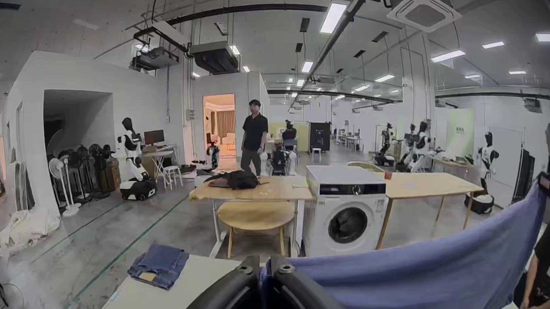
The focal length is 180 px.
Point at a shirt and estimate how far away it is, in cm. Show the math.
Location: (255, 127)
Edge pixels: (255, 117), (255, 150)
Size in pixels = 150 - 117 = 33 px
Actual size ≈ 58.2 cm
Depth = focal length · actual size / size in pixels = 180 · 58.2 / 33 = 317.5 cm
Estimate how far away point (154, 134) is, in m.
4.612
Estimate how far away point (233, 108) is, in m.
6.108
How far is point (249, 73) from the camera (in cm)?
557.1
